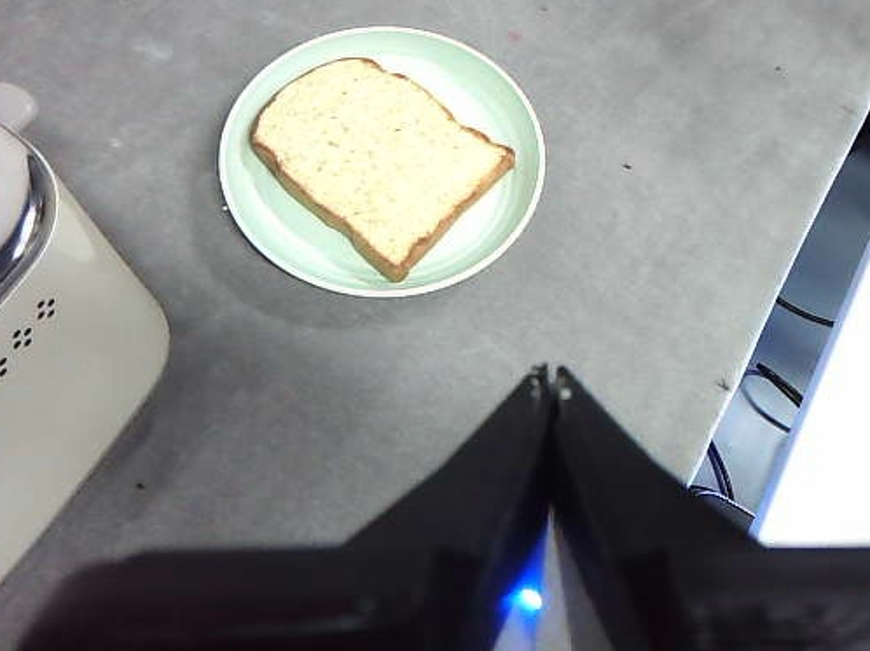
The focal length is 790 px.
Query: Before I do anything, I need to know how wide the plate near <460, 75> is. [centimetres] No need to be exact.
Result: about 20 centimetres
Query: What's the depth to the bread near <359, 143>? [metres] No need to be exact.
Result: about 0.51 metres
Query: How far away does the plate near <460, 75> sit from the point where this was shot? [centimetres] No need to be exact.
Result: about 55 centimetres
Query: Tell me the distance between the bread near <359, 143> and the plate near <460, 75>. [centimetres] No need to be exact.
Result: about 9 centimetres
